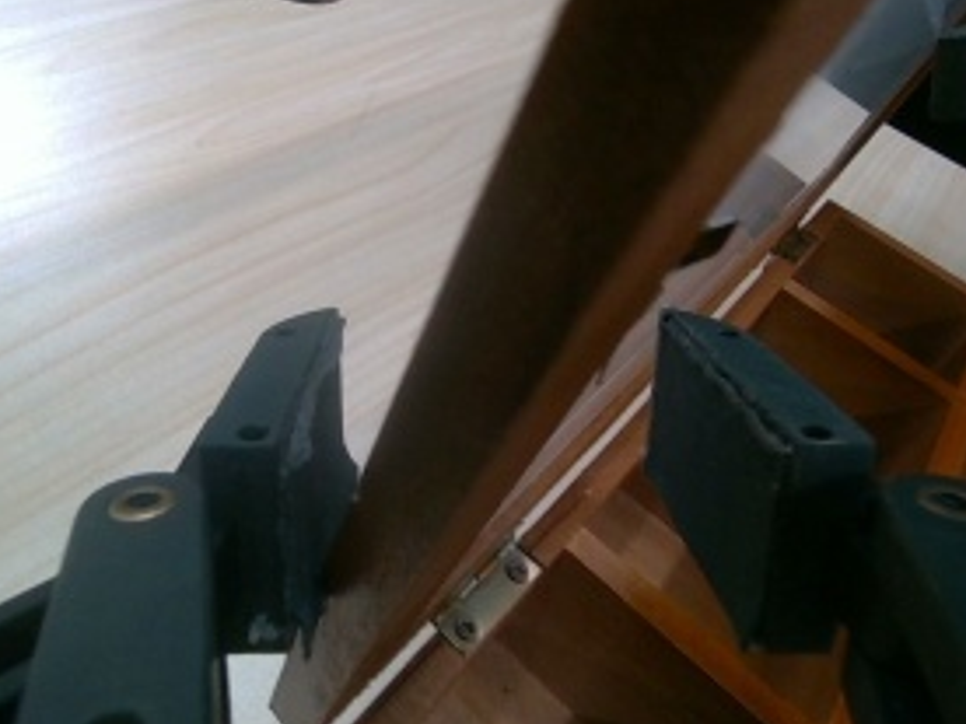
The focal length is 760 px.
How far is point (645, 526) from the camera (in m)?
0.225
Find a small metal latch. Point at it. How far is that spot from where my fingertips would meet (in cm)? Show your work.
Where the fingertips would meet: at (488, 372), depth ≈ 11.4 cm
Small metal latch: at (491, 592), depth ≈ 14.4 cm
Ahead = object depth − fingertip depth = 14.4 − 11.4 = 3.0 cm
Right of the fingertips ≈ 0.3 cm
Down from the fingertips ≈ 4.4 cm
Distance = √(ahead² + right² + down²) = √(3.0² + 0.3² + 4.4²) = 5.3 cm
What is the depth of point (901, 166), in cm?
44.3
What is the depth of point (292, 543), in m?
0.076
